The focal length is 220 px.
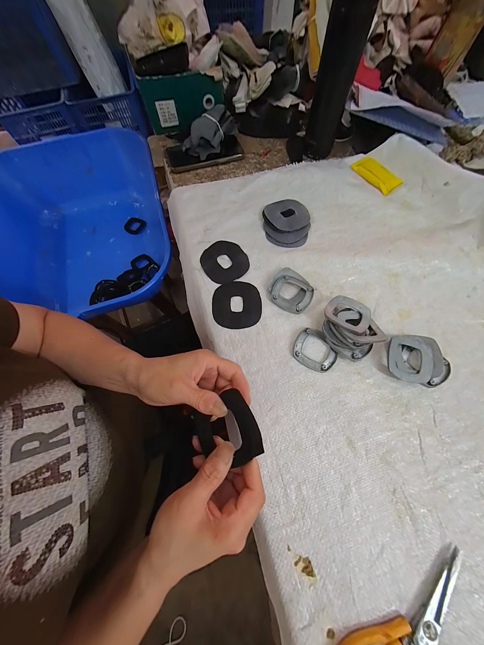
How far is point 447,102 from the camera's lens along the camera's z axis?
1.760ft

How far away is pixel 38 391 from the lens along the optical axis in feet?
0.64

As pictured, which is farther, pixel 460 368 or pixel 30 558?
pixel 460 368

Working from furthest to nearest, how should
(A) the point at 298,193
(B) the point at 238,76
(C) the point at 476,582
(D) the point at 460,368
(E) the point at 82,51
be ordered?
(E) the point at 82,51 → (B) the point at 238,76 → (A) the point at 298,193 → (D) the point at 460,368 → (C) the point at 476,582

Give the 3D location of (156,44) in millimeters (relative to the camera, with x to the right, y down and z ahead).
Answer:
(-187, -605, 468)

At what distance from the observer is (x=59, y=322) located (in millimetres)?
275

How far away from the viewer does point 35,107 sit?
1.23 metres

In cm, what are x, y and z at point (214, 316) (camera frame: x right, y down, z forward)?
(-4.3, -0.9, 33.9)

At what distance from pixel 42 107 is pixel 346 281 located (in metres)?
1.95

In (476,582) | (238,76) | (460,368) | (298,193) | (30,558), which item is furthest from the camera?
(238,76)

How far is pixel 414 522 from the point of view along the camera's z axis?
0.24 meters

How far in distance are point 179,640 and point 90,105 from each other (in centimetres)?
244.3

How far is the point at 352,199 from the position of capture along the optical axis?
0.43 metres

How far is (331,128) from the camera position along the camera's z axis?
450 mm

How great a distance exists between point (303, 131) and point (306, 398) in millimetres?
605

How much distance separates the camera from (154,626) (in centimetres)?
71.1

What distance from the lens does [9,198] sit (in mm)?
645

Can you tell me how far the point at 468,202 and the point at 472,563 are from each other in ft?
1.76

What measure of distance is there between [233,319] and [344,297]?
0.17m

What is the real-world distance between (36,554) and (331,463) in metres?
0.28

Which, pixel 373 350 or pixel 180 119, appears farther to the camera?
pixel 180 119

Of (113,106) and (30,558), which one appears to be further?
(113,106)

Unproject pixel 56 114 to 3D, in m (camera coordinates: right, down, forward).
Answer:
(-1.092, -1.223, 1.259)
